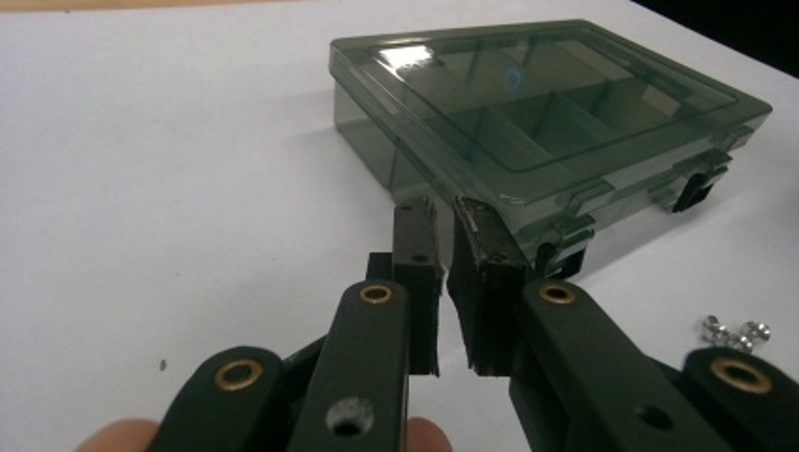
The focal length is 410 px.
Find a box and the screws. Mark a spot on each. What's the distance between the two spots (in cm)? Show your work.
Box: at (528, 113), depth ≈ 21.1 cm
Screws: at (735, 334), depth ≈ 17.7 cm
Gap across the image ≈ 13.2 cm
Depth gap = 21.1 - 17.7 = 3.4 cm
Straight-line distance = √(gap across the image² + depth gap²) = √(13.2² + 3.4²) = 13.6 cm
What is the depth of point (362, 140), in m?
0.20
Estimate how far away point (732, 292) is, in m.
0.20
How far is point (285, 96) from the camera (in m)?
0.24
